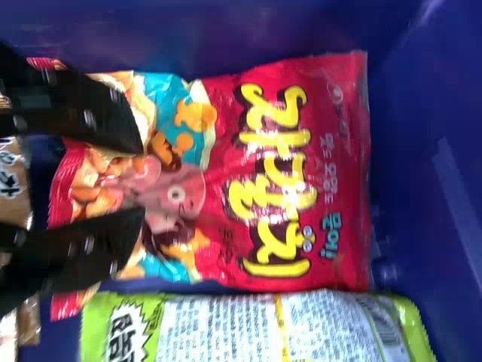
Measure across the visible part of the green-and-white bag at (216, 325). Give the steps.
Actual size ≈ 23.8 cm
Opposite edges: (80, 325), (423, 325)
Apparent size = 423 - 80 = 343 px
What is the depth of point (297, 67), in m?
0.209
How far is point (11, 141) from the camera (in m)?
0.196
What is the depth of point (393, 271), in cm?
23.1
